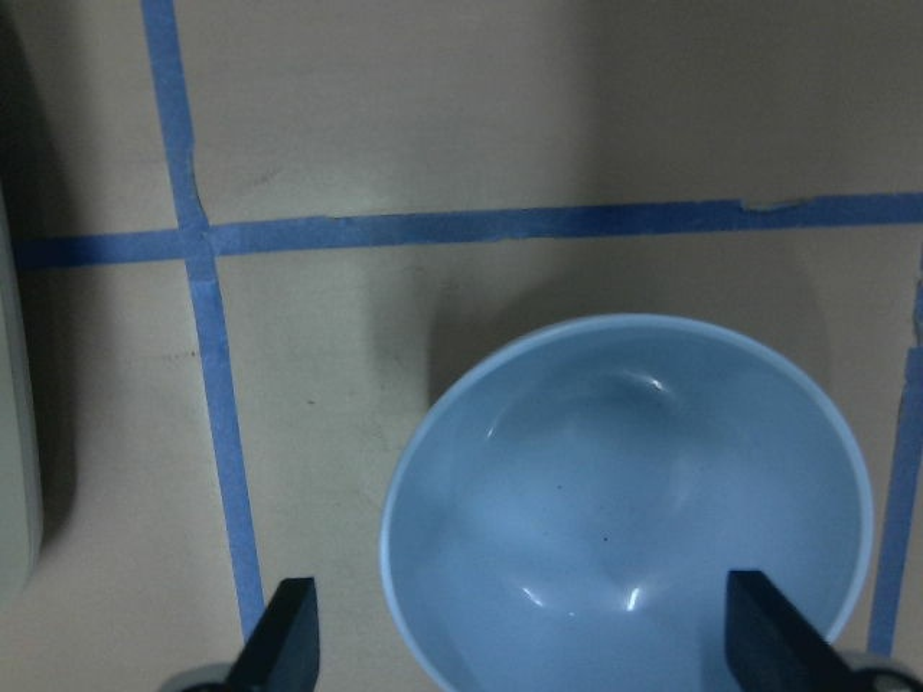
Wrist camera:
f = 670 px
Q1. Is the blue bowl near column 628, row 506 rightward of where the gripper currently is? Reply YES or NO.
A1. YES

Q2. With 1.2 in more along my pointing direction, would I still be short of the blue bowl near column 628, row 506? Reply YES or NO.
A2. YES

